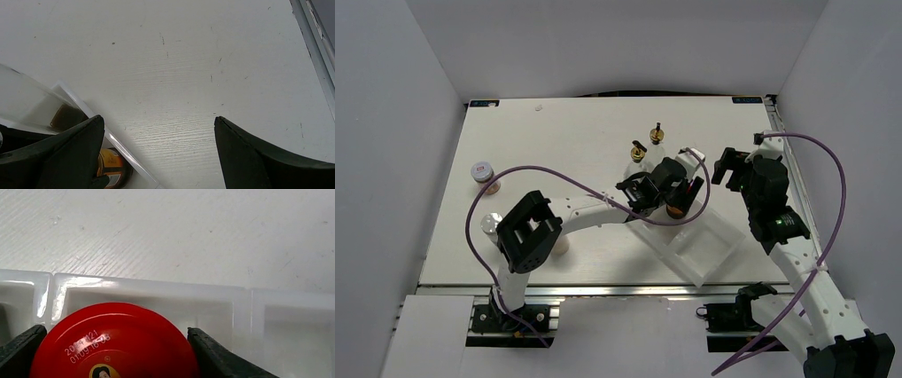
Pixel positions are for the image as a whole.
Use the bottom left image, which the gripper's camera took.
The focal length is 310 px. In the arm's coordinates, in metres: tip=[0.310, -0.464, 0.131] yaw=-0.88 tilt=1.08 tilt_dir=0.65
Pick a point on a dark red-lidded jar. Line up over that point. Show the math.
Dark red-lidded jar: at (113, 371)
Where the gripper would land: (117, 333)
Offset right in the image ≈ -0.003 m
Offset up in the image ≈ -0.017 m
Image right, in the arm's axes = (cos(yaw), sin(yaw)) = (cos(-0.88), sin(-0.88)) = (0.637, -0.771)
Image up, in the arm's axes = (-sin(yaw), cos(yaw)) = (0.771, 0.637)
Move = offset right * image right + offset up * image up = -0.003 * (0.637, -0.771) + (-0.017) * (0.771, 0.637) = (-0.015, -0.009) m
Target = tip + move = (0.310, -0.464) + (-0.015, -0.009) = (0.295, -0.473) m
Length of the move = sqrt((-0.015)^2 + (-0.009)^2) = 0.017 m
Lined up to begin with (within 0.02 m)? 0.017 < 0.02, so yes
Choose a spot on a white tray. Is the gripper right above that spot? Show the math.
White tray: at (150, 287)
Where the gripper would land: (117, 333)
Offset right in the image ≈ 0.020 m
Offset up in the image ≈ 0.031 m
Image right, in the arm's axes = (cos(yaw), sin(yaw)) = (cos(-0.88), sin(-0.88)) = (0.637, -0.771)
Image up, in the arm's axes = (-sin(yaw), cos(yaw)) = (0.771, 0.637)
Move = offset right * image right + offset up * image up = 0.020 * (0.637, -0.771) + 0.031 * (0.771, 0.637) = (0.037, 0.004) m
Target = tip + move = (0.310, -0.464) + (0.037, 0.004) = (0.347, -0.460) m
Length of the move = sqrt(0.037^2 + 0.004^2) = 0.037 m
Lined up (within 0.02 m)? 0.037 >= 0.02, so no
